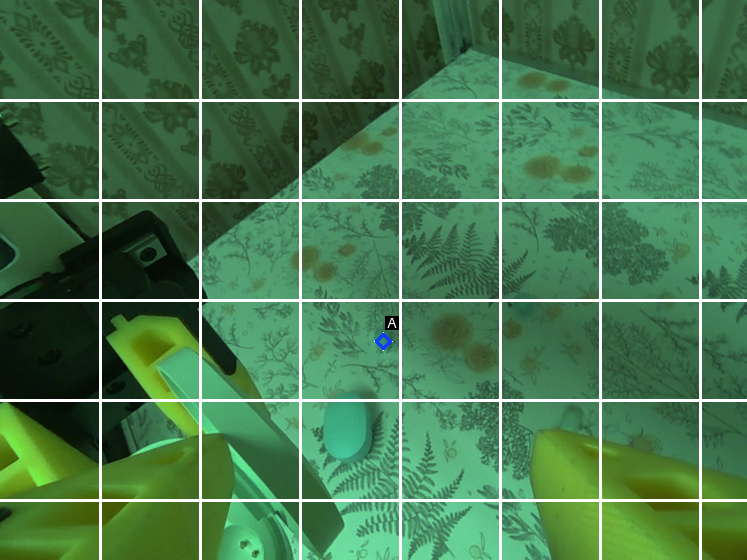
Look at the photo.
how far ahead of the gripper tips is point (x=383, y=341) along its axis ~31.5 cm.
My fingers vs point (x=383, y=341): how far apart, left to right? Right by 0.8 cm.
